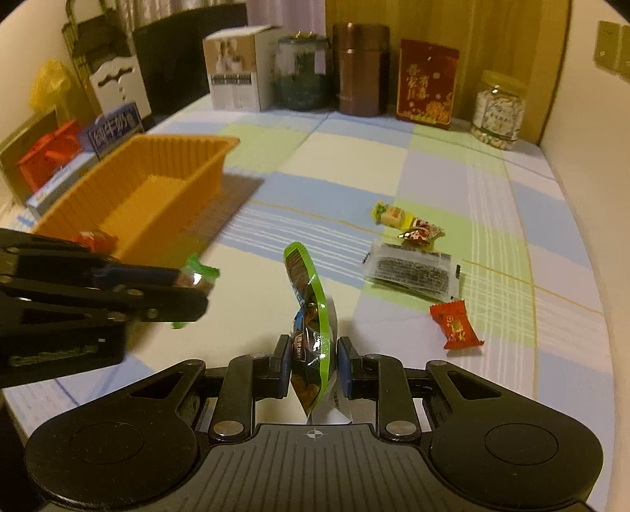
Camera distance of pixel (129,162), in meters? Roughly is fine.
0.37m
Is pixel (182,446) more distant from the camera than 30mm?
yes
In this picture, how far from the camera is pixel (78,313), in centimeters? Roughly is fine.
8cm
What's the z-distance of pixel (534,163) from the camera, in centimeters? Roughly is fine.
42cm
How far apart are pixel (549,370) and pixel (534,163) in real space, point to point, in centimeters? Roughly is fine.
43cm
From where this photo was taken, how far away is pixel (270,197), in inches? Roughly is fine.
14in
